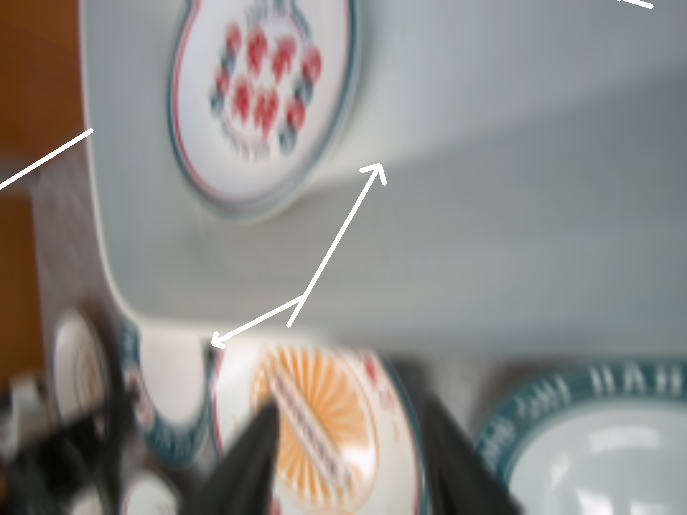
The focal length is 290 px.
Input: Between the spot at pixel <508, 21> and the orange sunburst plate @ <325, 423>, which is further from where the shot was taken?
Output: The orange sunburst plate @ <325, 423>, it's more distant.
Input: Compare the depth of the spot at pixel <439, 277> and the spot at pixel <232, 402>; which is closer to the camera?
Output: The spot at pixel <439, 277> is closest.
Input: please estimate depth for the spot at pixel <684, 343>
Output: The spot at pixel <684, 343> sits about 2.5 inches away.
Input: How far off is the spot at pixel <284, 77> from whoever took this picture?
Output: Depth: 8.6 inches.
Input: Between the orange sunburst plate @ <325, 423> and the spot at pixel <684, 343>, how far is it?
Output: Close to 8.3 inches.
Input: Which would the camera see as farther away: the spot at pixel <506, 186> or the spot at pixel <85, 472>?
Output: My answer is the spot at pixel <85, 472>.
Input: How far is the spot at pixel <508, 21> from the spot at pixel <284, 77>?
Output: It's about 5.9 inches.
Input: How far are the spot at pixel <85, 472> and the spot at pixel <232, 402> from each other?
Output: Straight line: 7.8 inches.
